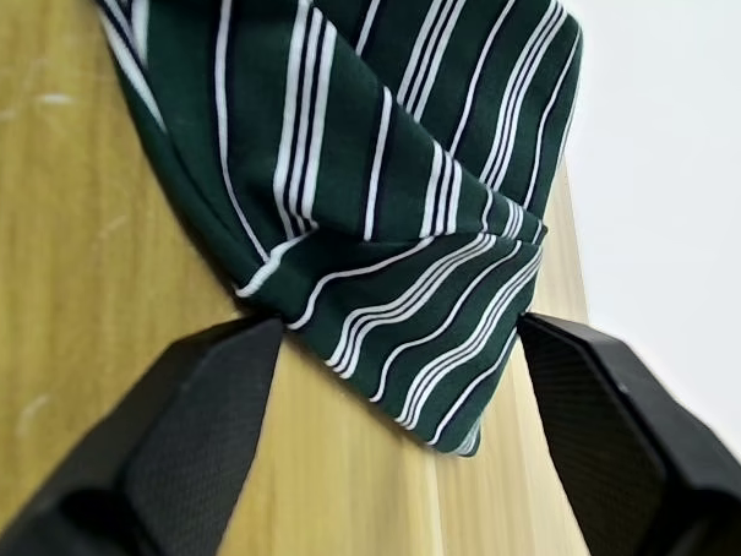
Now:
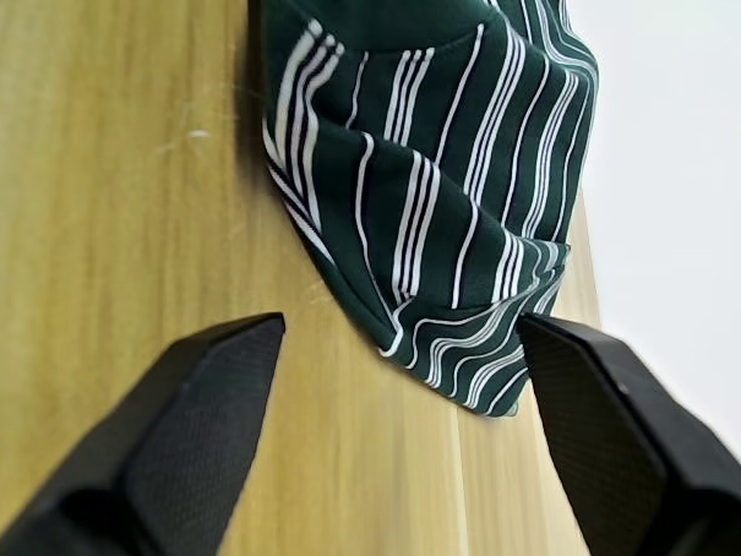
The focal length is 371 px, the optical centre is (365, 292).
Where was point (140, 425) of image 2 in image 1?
on the gripper
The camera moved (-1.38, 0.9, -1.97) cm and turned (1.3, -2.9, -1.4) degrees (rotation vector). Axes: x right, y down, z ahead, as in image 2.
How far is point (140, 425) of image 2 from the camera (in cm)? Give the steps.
In image 1: it moves with the camera, so can't triangulate
Depth ~ 5.3 cm
